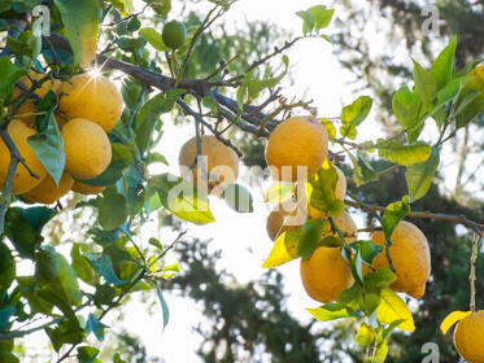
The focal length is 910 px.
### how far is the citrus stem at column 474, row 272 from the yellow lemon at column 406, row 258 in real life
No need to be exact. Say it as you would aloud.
eight centimetres

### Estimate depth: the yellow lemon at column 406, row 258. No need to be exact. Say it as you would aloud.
one hundred one centimetres

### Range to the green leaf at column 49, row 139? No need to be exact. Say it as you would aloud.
ninety-one centimetres

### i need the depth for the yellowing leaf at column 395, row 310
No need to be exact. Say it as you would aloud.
ninety-eight centimetres

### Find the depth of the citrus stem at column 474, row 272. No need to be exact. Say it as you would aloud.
one hundred three centimetres

